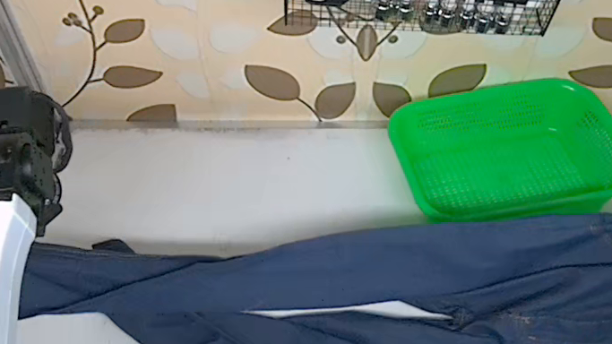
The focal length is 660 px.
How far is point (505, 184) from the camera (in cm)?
113.7
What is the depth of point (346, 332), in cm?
92.9
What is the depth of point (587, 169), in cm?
115.1
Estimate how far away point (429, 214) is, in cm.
100.3
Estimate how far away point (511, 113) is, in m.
1.19
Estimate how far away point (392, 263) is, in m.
0.84
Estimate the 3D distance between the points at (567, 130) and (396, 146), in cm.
33.9
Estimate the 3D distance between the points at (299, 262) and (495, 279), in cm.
25.9
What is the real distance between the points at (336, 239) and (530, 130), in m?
0.53
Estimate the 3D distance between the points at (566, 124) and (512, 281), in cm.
43.6
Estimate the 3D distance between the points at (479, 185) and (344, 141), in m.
0.26
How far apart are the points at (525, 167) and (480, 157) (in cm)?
8.0
